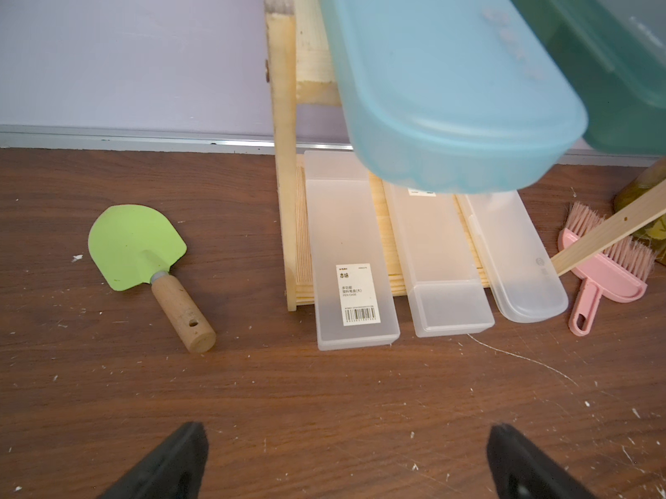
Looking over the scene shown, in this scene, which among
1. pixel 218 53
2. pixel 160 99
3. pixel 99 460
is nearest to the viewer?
pixel 99 460

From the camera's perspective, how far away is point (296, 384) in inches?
9.94

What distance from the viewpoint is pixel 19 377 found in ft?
0.770

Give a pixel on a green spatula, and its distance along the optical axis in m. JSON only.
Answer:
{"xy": [140, 250], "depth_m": 0.293}

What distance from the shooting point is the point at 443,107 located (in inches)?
2.98

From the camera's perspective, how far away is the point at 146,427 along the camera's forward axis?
0.226 m

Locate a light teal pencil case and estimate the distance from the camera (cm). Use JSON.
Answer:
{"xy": [447, 95], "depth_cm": 7.8}

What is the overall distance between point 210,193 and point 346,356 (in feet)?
0.780

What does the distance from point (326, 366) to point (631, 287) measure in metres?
0.412

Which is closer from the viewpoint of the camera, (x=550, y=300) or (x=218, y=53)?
(x=550, y=300)

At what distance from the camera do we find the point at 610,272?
350 mm

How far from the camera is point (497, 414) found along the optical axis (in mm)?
257

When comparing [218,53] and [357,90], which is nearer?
[357,90]

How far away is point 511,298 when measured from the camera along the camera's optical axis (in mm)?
275

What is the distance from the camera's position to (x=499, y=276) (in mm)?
286

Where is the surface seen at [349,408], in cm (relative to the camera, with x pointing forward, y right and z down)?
(24.7, 1.6, 13.6)

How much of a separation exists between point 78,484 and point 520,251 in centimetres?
43.8

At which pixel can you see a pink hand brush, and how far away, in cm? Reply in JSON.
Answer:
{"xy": [602, 267], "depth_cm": 35.2}

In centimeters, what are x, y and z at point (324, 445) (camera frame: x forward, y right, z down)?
(23.2, -0.7, 15.7)

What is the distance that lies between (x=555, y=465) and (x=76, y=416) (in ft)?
1.026
